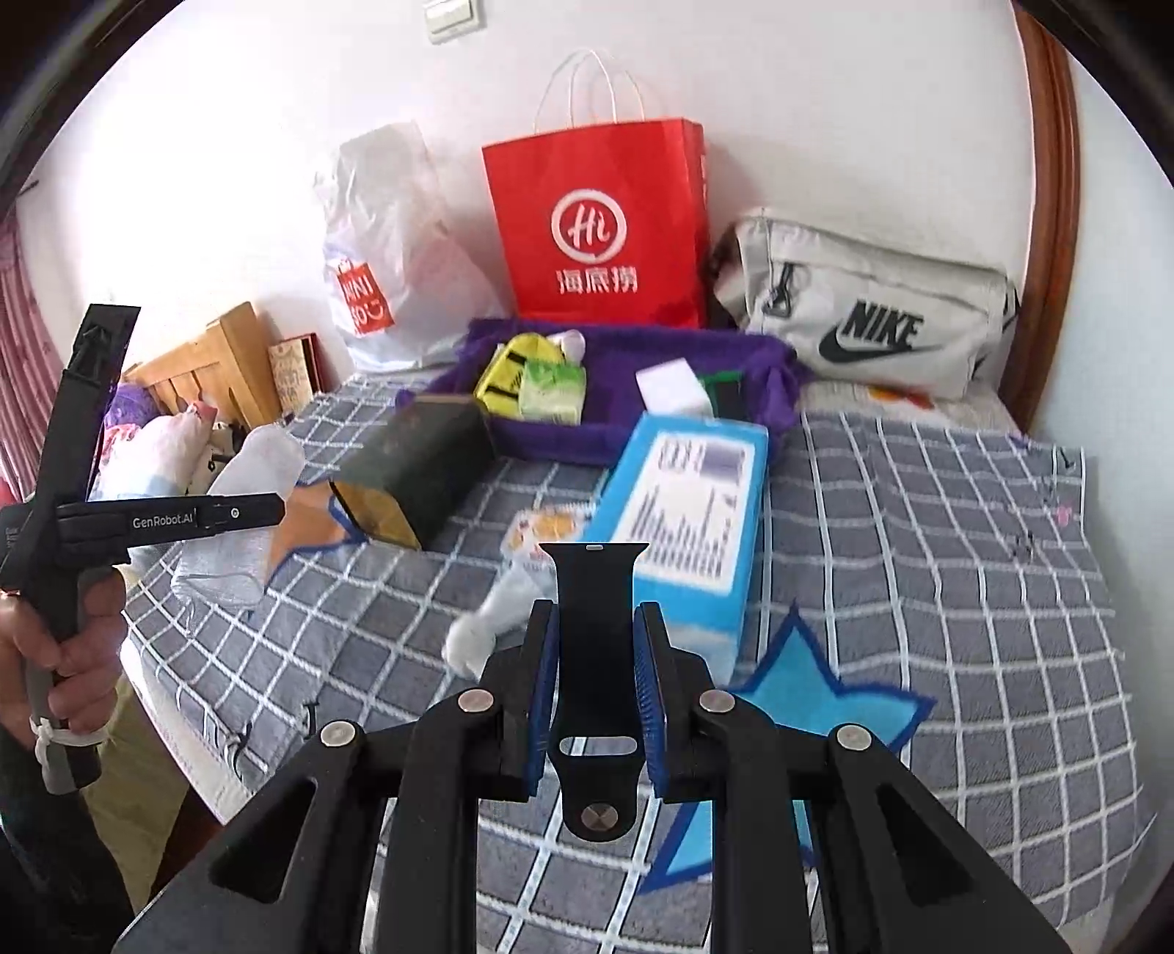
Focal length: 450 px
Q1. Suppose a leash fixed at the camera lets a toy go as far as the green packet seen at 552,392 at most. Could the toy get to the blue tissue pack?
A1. yes

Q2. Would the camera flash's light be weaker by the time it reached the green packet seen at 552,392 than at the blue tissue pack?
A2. yes

